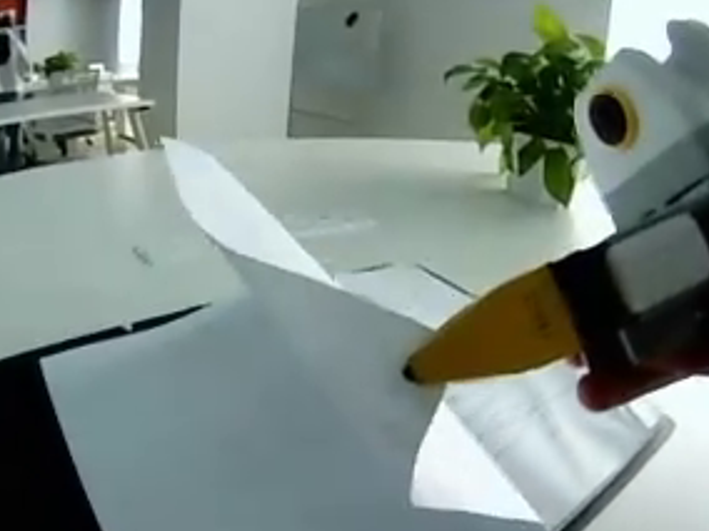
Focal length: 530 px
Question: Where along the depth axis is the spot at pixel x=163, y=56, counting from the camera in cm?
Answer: Roughly 268.9cm.

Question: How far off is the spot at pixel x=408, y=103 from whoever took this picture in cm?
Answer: Estimated at 319.5cm.

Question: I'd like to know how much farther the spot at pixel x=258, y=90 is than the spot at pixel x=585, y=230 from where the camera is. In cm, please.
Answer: Depth difference is 216.4cm.

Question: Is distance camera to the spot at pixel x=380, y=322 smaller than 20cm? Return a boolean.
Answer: True

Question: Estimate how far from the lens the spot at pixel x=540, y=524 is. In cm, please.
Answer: Around 23.6cm.

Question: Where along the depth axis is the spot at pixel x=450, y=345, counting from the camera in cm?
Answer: Depth: 14.8cm.

